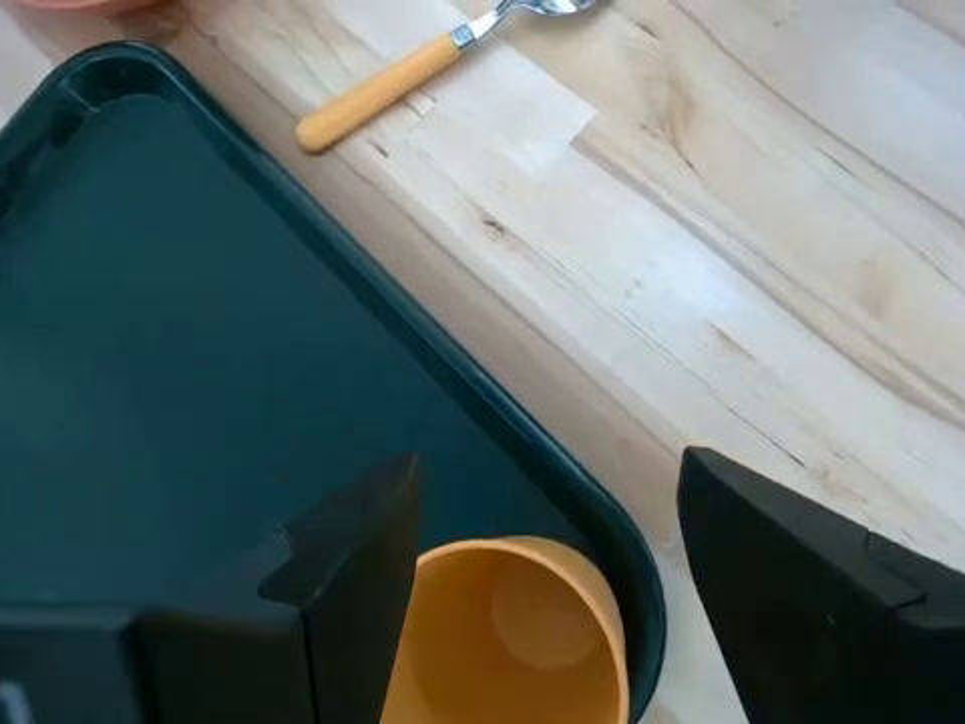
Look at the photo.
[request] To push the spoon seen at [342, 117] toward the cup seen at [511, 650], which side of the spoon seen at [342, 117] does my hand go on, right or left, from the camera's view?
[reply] left
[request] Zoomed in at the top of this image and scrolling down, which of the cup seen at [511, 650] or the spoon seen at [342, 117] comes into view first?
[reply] the spoon
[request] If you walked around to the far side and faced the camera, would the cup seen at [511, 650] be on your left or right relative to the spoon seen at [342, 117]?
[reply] left
